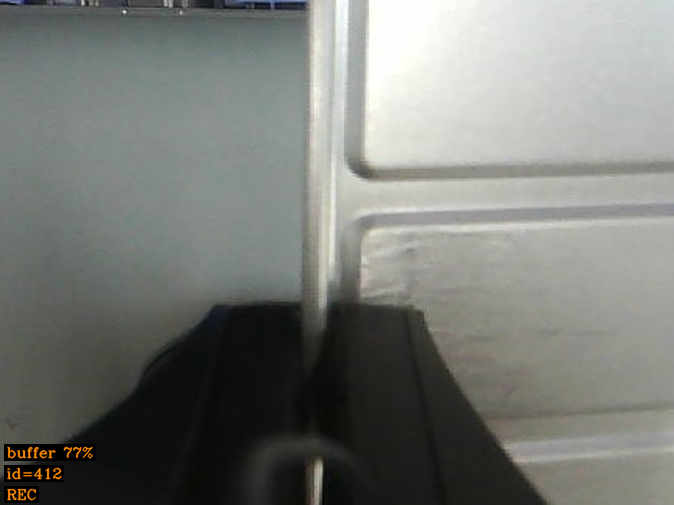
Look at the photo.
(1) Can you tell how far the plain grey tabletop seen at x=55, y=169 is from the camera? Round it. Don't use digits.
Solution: ninety-one centimetres
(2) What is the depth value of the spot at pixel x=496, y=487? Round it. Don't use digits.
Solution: seven centimetres
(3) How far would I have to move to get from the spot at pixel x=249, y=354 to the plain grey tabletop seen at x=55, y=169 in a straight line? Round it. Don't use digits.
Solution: eighty-eight centimetres
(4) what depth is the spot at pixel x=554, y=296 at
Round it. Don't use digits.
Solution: fourteen centimetres
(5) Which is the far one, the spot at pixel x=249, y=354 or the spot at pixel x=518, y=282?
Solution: the spot at pixel x=518, y=282
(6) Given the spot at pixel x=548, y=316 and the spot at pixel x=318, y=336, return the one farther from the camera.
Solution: the spot at pixel x=548, y=316
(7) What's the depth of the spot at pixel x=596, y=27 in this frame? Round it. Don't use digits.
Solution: twelve centimetres
